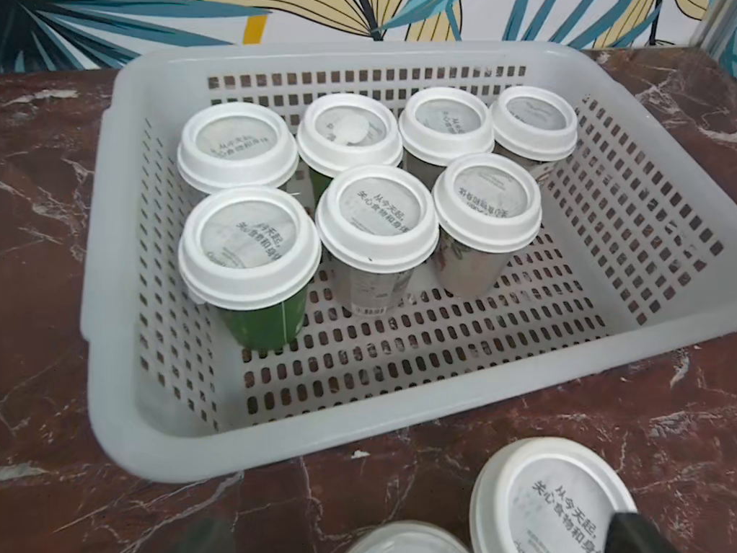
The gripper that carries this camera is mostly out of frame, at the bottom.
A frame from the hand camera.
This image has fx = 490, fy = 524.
end effector approach offset of the pale grey-white perforated plastic basket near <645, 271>: 0.24 metres.
the pale grey-white perforated plastic basket left/right of gripper: Right.
the yogurt cup near <376, 211> horizontal side vs hand: Left.
